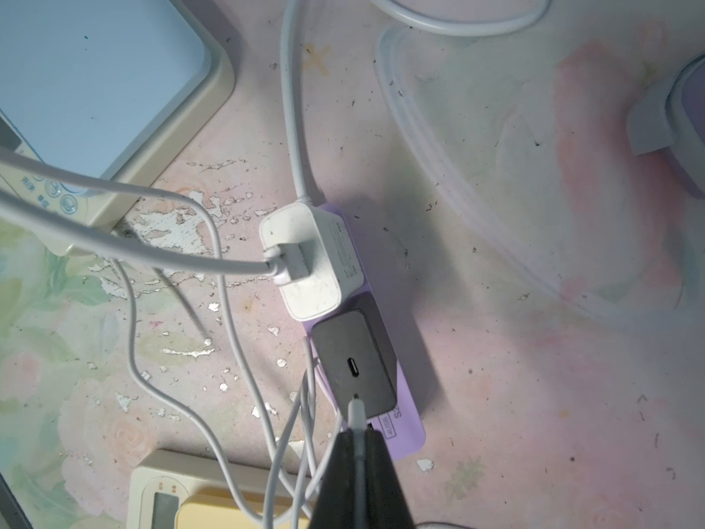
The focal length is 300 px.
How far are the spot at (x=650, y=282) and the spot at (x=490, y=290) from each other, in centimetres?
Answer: 11.1
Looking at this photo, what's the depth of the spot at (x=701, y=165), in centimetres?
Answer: 17.3
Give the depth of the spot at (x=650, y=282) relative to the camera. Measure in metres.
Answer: 0.209
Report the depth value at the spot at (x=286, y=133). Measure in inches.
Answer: 8.7
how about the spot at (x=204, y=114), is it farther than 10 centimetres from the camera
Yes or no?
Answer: yes
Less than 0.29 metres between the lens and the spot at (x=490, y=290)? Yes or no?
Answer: yes
